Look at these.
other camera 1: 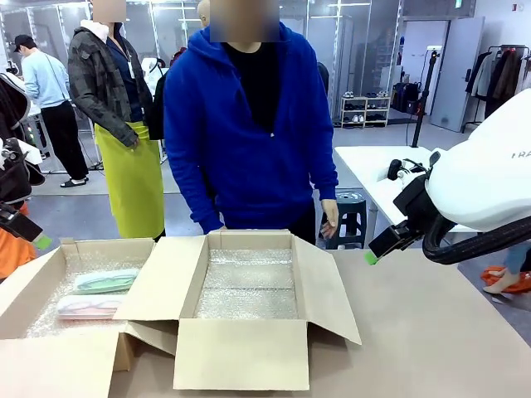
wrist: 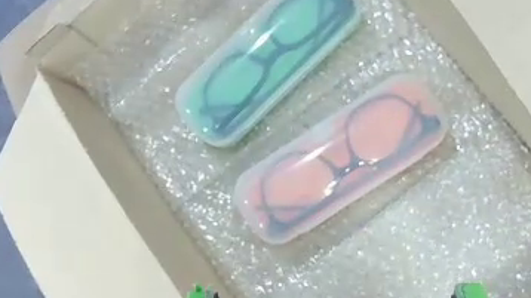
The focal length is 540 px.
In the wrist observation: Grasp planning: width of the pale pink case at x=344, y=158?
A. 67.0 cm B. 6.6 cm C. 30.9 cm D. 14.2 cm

B. 6.6 cm

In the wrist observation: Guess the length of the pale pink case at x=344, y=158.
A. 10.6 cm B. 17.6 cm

B. 17.6 cm

